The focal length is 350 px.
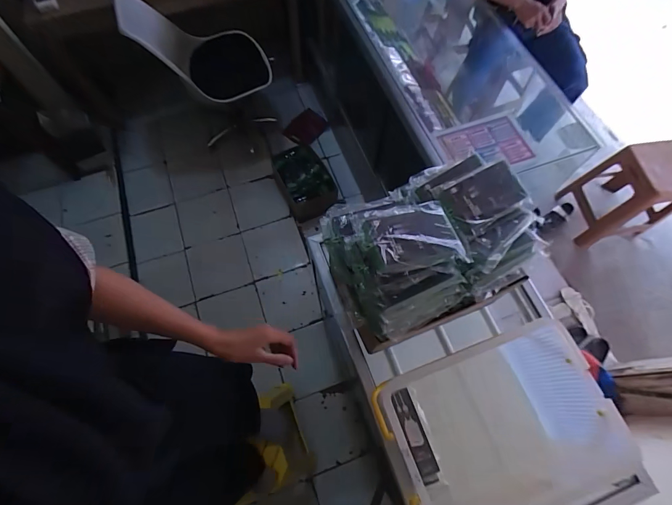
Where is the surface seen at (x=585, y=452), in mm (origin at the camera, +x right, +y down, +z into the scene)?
(442, 353, 616)

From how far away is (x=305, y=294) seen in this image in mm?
1697

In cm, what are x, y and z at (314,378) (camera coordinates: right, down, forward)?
(-9.7, 57.4, 159.3)

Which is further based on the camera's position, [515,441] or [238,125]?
[238,125]

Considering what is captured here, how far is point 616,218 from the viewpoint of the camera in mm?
1663

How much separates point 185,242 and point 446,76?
1.682 metres

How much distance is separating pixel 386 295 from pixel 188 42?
1.543 meters

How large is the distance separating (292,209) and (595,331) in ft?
5.031

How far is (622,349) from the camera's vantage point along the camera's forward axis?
1722mm

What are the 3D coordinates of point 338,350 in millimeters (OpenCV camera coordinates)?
(10, 471, 1679)

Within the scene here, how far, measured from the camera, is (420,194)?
0.667 metres

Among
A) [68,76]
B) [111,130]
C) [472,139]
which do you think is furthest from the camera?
[111,130]

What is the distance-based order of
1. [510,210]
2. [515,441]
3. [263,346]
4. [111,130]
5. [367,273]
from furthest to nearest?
[111,130] → [515,441] → [510,210] → [367,273] → [263,346]

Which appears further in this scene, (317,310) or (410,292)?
(317,310)

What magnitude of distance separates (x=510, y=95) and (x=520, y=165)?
1172 millimetres

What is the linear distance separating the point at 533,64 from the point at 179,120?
1806mm

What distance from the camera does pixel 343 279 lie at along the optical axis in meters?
0.660

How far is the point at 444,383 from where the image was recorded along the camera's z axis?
0.897 metres

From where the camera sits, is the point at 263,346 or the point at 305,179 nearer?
the point at 263,346

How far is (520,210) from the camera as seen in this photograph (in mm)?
672

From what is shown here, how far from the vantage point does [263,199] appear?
182.7 cm

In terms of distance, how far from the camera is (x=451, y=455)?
0.796 meters

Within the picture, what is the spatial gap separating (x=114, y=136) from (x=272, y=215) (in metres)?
0.891
